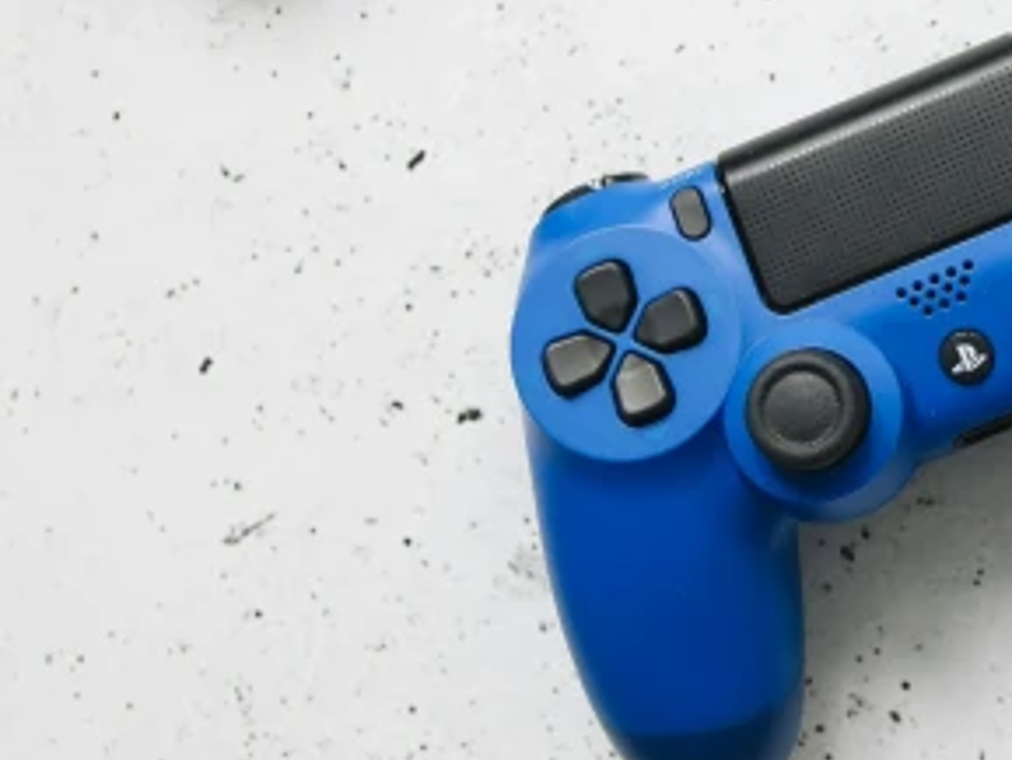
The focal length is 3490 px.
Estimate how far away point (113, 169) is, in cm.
61.3
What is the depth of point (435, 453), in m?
0.60
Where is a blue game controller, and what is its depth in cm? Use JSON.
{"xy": [968, 327], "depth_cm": 56.6}
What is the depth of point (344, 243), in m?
0.61
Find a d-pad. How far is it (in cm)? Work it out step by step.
Position in the image: (604, 351)
Opposite edges: (562, 394), (691, 292)
Size in the image = √((691 − 562)² + (394 − 292)²) = 164 px
Actual size ≈ 2.7 cm
Distance = focal length × actual size / size in the image = 3490 × 2.7 / 164 = 57.5 cm
